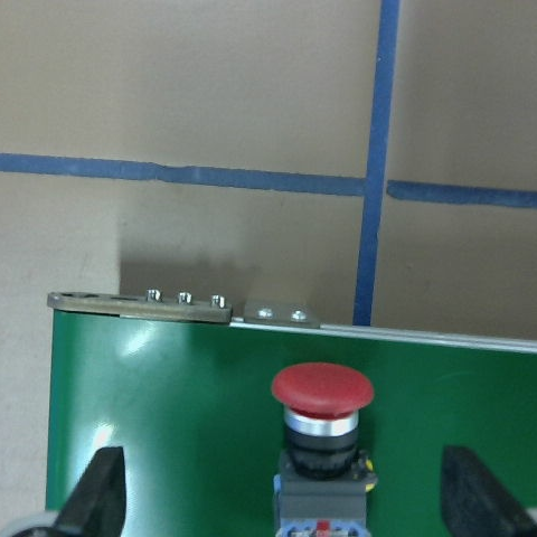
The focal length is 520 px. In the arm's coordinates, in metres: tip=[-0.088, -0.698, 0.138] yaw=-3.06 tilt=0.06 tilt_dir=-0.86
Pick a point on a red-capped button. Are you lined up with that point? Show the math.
Red-capped button: pixel (320, 391)
Going straight down, the gripper lands at: (282, 395)
Offset right in the image ~ 0.016 m
Offset up in the image ~ 0.002 m
Image right, in the arm's axes = (cos(yaw), sin(yaw)) = (cos(-3.06), sin(-3.06)) = (-0.997, -0.082)
Image up, in the arm's axes = (-sin(yaw), cos(yaw)) = (0.082, -0.997)
Move = offset right * image right + offset up * image up = 0.016 * (-0.997, -0.082) + 0.002 * (0.082, -0.997) = (-0.016, -0.003) m
Target = tip + move = (-0.088, -0.698) + (-0.016, -0.003) = (-0.104, -0.701) m
Distance to move = sqrt((-0.016)**2 + (-0.003)**2) = 0.016 m
Lined up (within 0.02 m)? 0.016 < 0.02, so yes
